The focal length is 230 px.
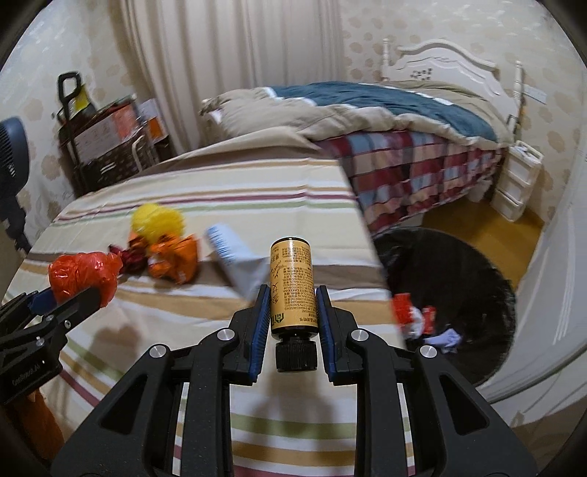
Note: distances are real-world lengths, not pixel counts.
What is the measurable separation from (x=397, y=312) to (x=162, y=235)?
12.95 inches

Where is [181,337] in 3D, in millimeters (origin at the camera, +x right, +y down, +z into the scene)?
(-95, 85, 160)

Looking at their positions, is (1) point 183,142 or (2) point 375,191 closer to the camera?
(2) point 375,191

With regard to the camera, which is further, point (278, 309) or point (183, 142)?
point (183, 142)

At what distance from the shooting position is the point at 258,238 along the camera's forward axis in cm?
24.5

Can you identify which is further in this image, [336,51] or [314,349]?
[336,51]

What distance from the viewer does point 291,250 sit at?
0.121 metres

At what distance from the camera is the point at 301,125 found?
0.481 m

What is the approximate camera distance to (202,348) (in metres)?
0.066

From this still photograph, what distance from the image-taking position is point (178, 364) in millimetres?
62

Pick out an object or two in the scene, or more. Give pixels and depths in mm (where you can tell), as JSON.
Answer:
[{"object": "small yellow bottle", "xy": [292, 286], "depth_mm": 107}, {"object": "flattened white tube", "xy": [239, 259], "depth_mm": 186}, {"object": "dark red wrapper", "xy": [130, 257], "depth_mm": 214}, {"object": "yellow foam net", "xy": [158, 220]}, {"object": "black bag", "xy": [459, 294], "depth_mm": 315}, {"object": "orange wrapper", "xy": [172, 259], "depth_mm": 195}]

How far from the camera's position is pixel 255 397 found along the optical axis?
125 mm

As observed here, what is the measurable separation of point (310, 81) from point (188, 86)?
48.05 inches

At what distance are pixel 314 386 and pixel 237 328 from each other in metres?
0.088

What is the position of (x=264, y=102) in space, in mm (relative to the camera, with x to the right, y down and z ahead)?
(-103, -469, 687)

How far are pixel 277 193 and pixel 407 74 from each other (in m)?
2.465

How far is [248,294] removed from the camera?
0.192 m

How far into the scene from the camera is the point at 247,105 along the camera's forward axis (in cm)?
69.0
